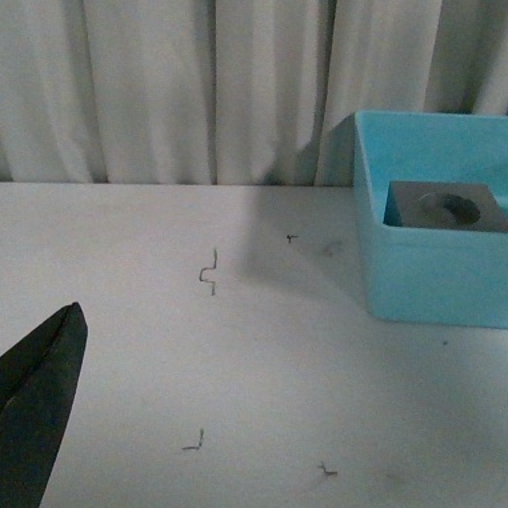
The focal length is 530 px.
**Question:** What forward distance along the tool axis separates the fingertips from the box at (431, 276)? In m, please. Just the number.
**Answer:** 0.257

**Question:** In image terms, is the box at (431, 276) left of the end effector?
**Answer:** Nope.

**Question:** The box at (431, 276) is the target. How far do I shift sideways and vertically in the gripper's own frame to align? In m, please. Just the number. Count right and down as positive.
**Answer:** [0.142, 0.196]

